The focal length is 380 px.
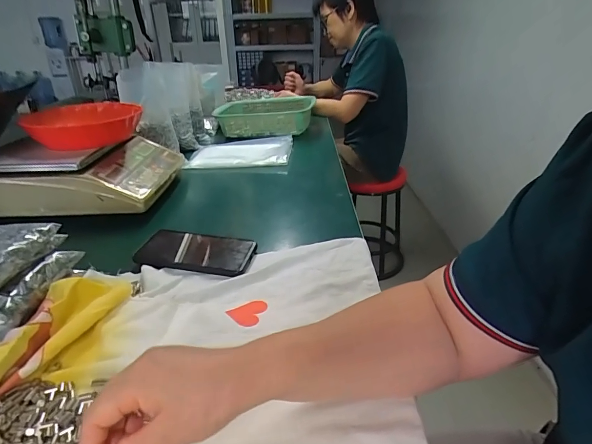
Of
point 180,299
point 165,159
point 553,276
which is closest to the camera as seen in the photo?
point 553,276

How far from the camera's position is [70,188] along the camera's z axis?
63.2 cm

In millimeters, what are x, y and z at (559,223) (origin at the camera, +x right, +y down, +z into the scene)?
(163, 1, 233)

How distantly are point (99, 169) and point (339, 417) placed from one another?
0.568m

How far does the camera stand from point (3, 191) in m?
0.637

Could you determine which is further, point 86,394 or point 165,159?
point 165,159

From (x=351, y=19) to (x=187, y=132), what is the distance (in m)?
0.666

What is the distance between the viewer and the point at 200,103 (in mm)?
1161

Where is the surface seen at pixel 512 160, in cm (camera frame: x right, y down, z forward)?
(108.3, -30.6, 188.4)

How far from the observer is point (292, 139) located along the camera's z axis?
102.7 centimetres

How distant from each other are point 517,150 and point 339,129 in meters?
0.994

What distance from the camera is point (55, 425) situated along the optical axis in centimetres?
31.1

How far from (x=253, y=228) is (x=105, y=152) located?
0.309 metres

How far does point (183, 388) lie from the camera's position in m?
0.251

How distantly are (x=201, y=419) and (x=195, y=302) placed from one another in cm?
21.8

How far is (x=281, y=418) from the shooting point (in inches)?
12.40

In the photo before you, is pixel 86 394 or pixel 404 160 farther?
pixel 404 160

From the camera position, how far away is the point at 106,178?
0.652 m

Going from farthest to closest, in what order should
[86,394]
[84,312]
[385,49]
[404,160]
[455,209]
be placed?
[455,209] → [404,160] → [385,49] → [84,312] → [86,394]

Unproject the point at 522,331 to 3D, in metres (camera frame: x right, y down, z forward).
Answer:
(0.168, 0.081, 0.280)

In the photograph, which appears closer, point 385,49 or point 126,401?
point 126,401

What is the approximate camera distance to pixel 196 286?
0.479m

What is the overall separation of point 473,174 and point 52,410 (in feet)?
6.169
